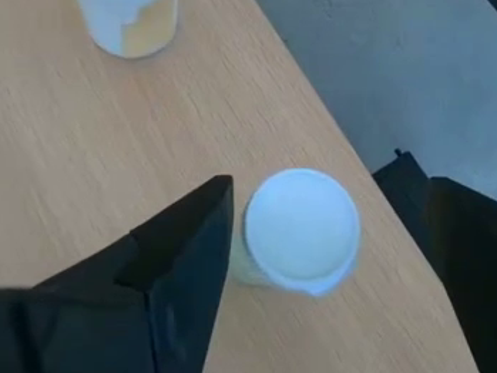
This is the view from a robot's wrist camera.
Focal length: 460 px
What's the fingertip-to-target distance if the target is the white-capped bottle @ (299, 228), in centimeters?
Around 1.3cm, I'd say.

